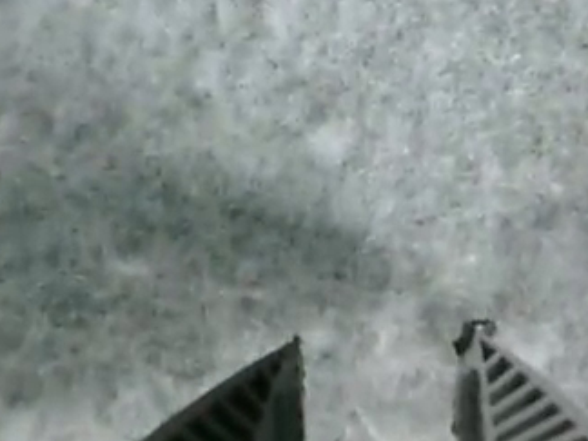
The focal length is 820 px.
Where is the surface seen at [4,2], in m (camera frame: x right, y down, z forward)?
(-0.049, -0.037, 0.144)

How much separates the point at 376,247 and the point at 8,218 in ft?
0.207

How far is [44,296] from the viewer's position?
141 mm

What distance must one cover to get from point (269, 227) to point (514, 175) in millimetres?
46

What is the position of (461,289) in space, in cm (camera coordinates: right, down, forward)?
(3.1, 1.3, 14.7)

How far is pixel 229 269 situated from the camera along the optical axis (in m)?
0.144

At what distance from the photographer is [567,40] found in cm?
15.2

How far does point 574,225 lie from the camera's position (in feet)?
0.491

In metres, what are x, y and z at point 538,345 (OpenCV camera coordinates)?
(0.045, 0.023, 0.148)

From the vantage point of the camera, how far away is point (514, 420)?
0.333 feet

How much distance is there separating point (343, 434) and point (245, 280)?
3.3 cm

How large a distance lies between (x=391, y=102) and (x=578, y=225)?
0.042 meters

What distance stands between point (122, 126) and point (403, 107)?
0.163 ft

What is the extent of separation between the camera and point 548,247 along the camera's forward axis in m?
0.149

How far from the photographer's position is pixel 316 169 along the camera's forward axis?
0.147 m

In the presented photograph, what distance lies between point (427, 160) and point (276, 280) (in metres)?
0.035

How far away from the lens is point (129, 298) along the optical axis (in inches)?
5.62

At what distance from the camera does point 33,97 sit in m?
0.143
